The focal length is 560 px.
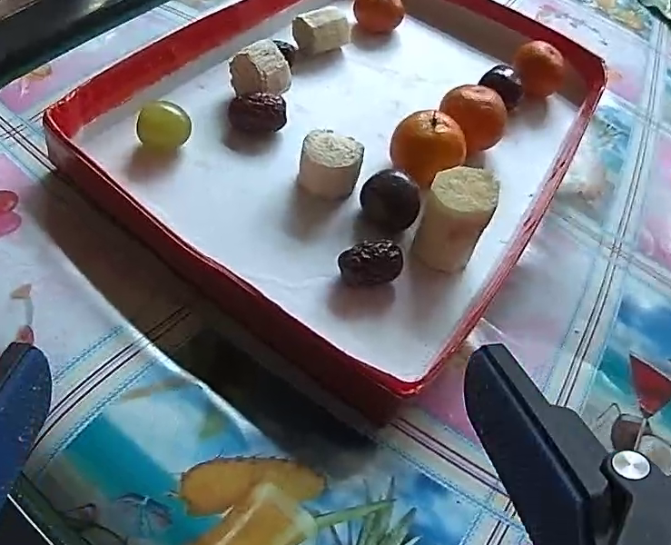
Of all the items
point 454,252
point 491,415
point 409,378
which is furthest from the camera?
point 454,252

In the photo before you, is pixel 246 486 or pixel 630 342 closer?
pixel 246 486

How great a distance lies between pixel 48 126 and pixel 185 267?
0.093m

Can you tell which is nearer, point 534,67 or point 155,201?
point 155,201

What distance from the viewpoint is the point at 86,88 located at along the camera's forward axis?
9.48 inches

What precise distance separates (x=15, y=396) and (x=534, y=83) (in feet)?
1.082

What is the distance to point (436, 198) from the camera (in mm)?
224

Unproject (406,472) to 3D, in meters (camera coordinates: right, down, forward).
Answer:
(0.027, 0.072, 0.191)

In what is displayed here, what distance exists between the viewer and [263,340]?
212 mm

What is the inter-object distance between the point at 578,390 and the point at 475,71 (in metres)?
0.220

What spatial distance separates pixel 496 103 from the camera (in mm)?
276

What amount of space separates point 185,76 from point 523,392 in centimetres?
26.4

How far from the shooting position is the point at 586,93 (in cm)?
34.7

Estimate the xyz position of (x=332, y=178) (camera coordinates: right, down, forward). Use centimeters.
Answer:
(-0.1, -4.1, 24.6)

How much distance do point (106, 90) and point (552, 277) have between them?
23.9 cm

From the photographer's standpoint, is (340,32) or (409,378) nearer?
(409,378)

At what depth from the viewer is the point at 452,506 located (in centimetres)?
18.6

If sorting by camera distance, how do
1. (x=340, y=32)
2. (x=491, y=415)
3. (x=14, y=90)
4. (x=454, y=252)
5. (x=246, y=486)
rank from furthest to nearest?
(x=340, y=32)
(x=14, y=90)
(x=454, y=252)
(x=246, y=486)
(x=491, y=415)

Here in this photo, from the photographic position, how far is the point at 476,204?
22.1 centimetres

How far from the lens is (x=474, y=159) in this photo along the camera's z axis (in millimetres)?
293

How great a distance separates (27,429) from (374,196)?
17.8cm

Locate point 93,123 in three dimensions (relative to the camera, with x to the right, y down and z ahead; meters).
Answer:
(-0.121, -0.073, 0.255)

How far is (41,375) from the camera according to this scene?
0.342 feet
